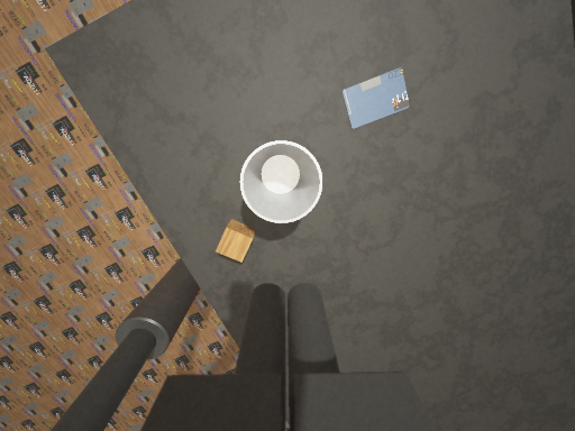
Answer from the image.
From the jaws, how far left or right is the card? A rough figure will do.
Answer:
13 cm right
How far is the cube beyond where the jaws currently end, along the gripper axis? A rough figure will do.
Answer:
Approx. 23 cm
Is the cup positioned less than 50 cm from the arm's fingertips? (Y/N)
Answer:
Y
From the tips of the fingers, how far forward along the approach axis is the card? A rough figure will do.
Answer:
Approx. 28 cm
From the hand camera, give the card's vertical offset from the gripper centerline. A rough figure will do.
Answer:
12 cm up
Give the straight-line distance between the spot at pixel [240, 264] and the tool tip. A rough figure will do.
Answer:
Approx. 31 cm
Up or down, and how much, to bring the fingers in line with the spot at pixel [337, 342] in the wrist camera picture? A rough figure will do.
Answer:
31 cm down
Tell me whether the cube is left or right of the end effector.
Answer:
Left
